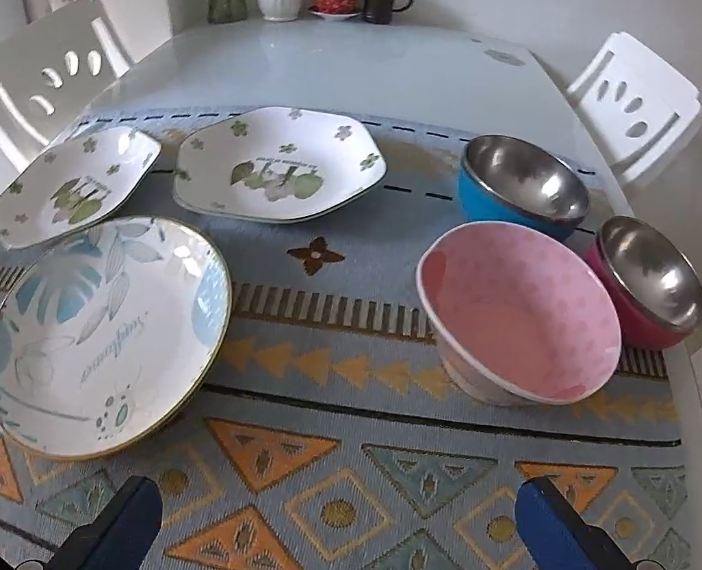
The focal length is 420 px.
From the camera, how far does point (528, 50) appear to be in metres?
0.843

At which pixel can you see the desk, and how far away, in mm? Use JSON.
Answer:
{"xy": [331, 61], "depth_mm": 617}

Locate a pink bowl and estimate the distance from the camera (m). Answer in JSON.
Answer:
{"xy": [523, 320], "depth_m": 0.295}

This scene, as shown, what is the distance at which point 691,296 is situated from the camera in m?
0.272

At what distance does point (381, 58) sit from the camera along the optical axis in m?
0.643

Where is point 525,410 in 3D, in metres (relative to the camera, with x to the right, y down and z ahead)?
(0.118, 0.080, 0.258)

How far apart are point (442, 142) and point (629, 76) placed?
1.635ft

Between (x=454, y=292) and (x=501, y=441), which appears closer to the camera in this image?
(x=501, y=441)

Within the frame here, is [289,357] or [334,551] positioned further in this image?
[289,357]

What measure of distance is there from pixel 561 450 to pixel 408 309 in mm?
147

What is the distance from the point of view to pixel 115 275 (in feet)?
0.976

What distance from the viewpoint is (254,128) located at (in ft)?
1.360

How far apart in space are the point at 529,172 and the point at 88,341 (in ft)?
1.288

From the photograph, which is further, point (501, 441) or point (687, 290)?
point (687, 290)

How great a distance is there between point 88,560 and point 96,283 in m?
0.283

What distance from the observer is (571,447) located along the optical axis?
0.795 feet

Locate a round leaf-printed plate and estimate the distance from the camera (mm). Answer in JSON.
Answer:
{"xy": [105, 341], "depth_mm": 260}

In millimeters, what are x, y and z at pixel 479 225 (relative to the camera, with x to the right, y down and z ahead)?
(87, -42, 276)

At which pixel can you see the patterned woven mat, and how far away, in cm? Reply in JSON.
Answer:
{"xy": [331, 512], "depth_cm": 20.9}

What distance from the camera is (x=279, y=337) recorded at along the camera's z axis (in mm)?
280

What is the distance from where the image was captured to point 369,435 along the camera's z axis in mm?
240
